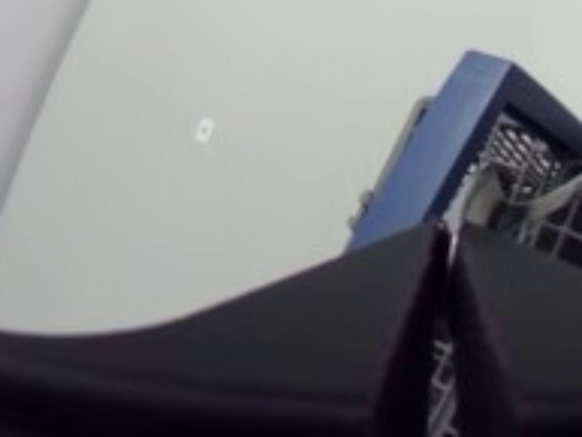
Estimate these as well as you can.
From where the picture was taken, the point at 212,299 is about 497 mm away.
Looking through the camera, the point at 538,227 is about 250 mm away.
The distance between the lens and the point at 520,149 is 263 mm.
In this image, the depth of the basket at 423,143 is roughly 181 mm.
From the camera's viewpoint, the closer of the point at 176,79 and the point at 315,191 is the point at 315,191.
